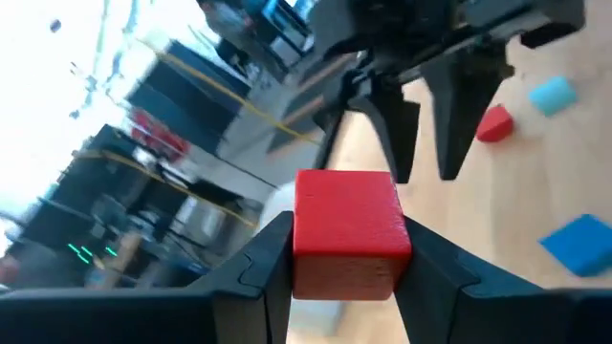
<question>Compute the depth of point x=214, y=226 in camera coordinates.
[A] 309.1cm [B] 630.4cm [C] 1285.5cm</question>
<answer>[A] 309.1cm</answer>
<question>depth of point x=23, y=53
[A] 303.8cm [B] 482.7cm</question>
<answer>[A] 303.8cm</answer>
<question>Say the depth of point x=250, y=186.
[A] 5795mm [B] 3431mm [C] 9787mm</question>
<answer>[B] 3431mm</answer>
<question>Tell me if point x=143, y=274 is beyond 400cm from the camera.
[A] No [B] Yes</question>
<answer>[A] No</answer>
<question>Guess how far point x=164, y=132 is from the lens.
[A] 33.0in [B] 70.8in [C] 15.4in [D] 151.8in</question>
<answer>[D] 151.8in</answer>
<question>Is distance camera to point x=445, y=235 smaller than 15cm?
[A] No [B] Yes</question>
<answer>[A] No</answer>
